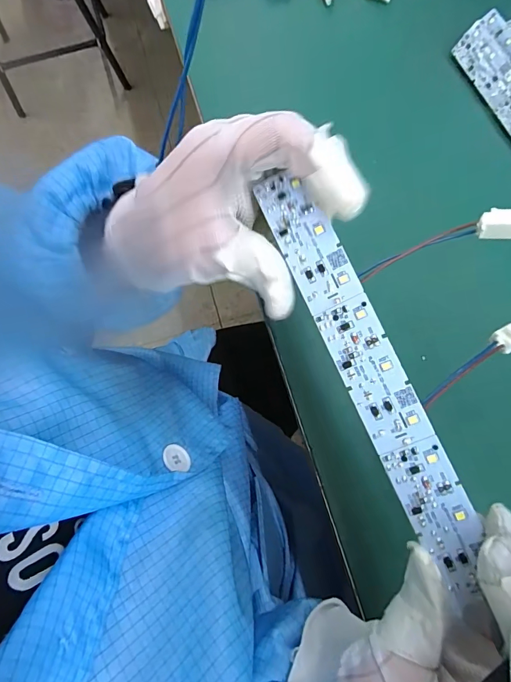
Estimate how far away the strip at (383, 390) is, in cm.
16.2
